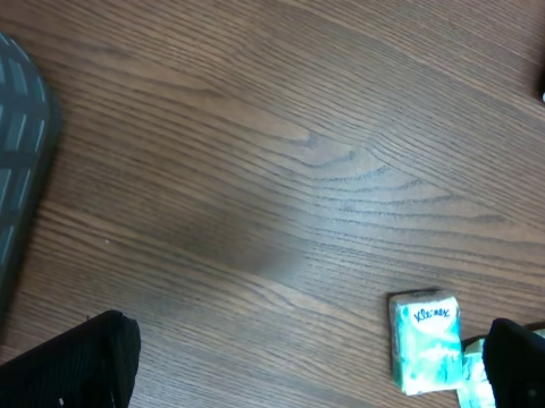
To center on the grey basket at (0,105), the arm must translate left.
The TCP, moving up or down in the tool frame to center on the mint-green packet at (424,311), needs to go 127 millimeters down.
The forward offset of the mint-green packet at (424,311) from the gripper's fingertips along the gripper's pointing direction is 150 millimeters.
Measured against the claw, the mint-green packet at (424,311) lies right.
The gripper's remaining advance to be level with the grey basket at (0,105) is 113 millimeters.
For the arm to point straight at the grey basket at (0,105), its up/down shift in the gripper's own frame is 37 millimeters up.
